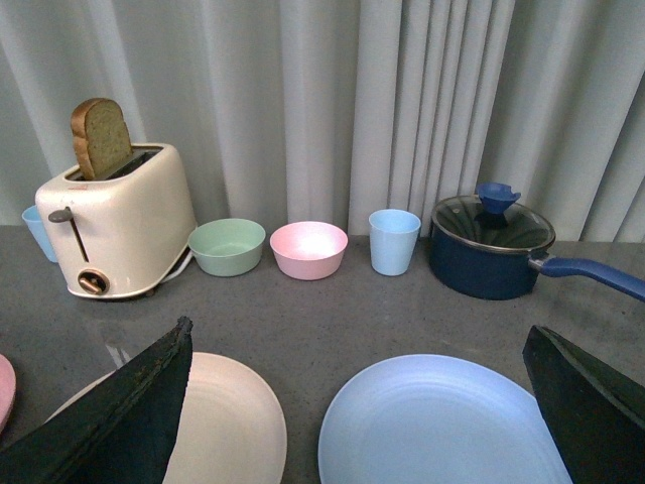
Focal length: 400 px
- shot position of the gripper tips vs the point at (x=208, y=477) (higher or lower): higher
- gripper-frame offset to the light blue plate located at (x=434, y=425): right: 3.9 inches, then down: 10.7 inches, then forward: 6.7 inches
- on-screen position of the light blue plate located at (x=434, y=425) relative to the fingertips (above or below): below
